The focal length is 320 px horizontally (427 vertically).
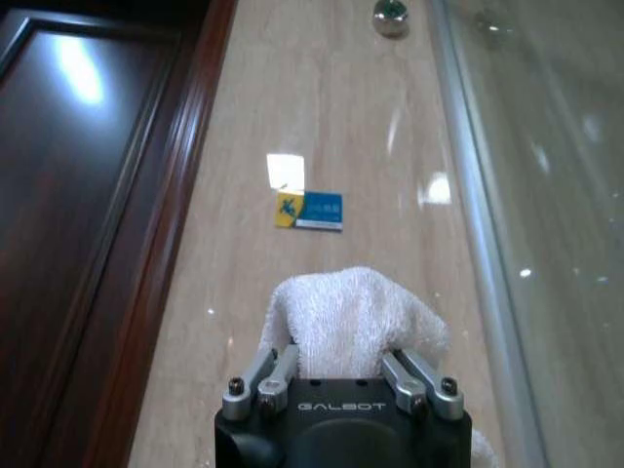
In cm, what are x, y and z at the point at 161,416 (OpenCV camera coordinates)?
(-21.3, 18.8, 42.7)

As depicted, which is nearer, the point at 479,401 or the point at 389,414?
the point at 389,414

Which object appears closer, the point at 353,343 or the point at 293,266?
the point at 353,343

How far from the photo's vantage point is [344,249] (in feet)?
1.747

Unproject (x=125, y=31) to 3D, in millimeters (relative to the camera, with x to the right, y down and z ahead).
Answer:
(-495, -399, 806)

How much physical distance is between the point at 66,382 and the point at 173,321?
0.233 metres

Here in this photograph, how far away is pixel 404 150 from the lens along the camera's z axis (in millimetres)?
617

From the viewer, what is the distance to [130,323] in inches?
18.24

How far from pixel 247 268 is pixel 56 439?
0.377 m

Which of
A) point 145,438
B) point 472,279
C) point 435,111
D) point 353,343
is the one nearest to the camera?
point 353,343

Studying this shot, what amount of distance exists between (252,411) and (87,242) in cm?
65.9

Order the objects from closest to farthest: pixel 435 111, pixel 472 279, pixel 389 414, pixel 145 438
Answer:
pixel 389 414, pixel 145 438, pixel 472 279, pixel 435 111

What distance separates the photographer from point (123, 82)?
2.489ft

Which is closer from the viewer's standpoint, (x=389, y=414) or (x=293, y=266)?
(x=389, y=414)

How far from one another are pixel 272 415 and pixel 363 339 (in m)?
0.056

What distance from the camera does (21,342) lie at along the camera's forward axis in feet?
1.809

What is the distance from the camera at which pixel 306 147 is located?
614mm

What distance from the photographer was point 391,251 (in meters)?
0.532

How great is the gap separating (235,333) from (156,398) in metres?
0.125

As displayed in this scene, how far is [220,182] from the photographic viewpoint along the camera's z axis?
0.576 metres

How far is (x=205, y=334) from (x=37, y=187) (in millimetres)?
505

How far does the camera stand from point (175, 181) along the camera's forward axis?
0.555 meters

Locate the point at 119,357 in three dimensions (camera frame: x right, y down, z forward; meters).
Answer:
(-0.281, 0.131, 0.443)
